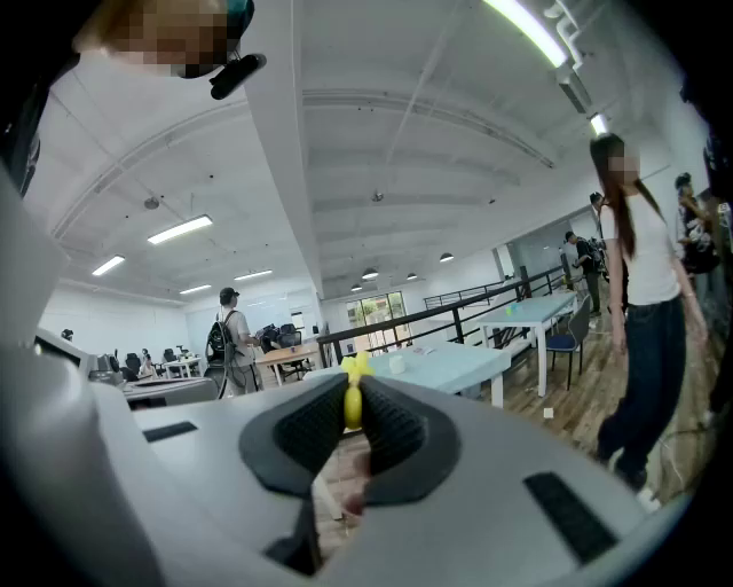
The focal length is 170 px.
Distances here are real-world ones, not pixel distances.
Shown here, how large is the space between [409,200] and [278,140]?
416.6cm

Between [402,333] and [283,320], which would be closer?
[283,320]

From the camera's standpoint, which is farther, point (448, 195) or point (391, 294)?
point (391, 294)

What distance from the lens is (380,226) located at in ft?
17.087

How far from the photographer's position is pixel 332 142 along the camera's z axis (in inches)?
83.42

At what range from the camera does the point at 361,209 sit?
4.096 metres

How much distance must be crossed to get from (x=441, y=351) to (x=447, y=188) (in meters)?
4.483

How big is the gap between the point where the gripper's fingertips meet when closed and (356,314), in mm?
7615

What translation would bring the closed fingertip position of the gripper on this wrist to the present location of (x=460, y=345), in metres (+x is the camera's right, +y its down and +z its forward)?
(0.775, 0.341, 1.032)

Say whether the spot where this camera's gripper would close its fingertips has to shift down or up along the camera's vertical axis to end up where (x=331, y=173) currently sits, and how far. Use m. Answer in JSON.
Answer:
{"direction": "up", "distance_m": 2.227}

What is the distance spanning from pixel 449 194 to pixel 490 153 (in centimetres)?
162.7

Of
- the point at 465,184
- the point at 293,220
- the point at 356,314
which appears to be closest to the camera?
the point at 293,220

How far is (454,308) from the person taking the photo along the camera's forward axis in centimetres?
185.1

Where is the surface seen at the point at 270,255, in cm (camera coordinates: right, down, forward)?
(-280.9, -121.9, 524.9)

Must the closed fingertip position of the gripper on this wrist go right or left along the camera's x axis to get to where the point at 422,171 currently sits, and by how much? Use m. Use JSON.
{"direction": "right", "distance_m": 1.382}

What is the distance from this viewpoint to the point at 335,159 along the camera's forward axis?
2454 mm

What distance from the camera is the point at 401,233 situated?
567.5 centimetres

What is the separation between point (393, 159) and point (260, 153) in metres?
2.247

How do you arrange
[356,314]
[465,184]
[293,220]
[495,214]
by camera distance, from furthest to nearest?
1. [356,314]
2. [495,214]
3. [465,184]
4. [293,220]

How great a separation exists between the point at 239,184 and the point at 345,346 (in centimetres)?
677.9

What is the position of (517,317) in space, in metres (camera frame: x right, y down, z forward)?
(1.595, 0.245, 1.356)

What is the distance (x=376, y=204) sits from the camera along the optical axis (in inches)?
158.57

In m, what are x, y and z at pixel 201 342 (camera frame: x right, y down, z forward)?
(-5.303, 1.694, 4.581)

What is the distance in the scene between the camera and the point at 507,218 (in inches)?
161.24

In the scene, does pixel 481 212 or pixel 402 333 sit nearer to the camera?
pixel 481 212

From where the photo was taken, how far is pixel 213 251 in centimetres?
402.8

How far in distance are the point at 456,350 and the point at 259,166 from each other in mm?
3497
